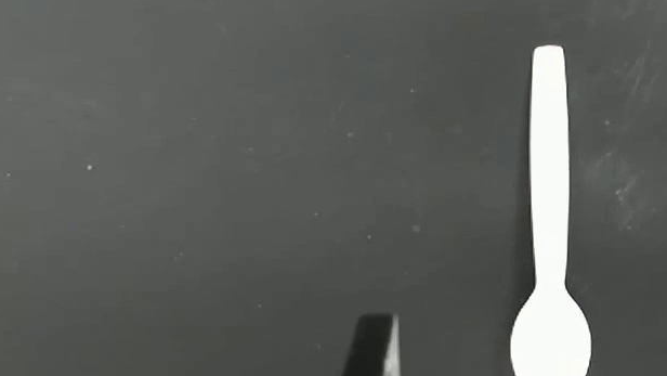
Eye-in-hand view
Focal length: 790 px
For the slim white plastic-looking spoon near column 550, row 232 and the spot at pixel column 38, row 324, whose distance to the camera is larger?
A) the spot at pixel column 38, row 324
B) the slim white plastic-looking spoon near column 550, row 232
A)
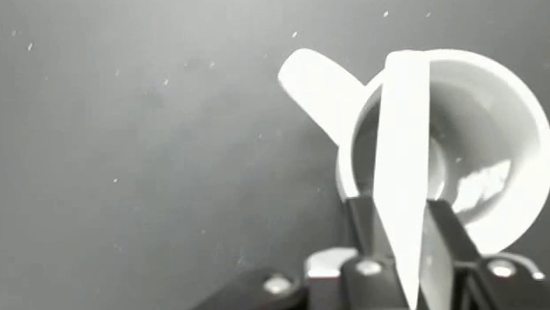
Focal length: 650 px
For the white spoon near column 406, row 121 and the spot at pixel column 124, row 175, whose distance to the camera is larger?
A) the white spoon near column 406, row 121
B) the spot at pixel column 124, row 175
B)
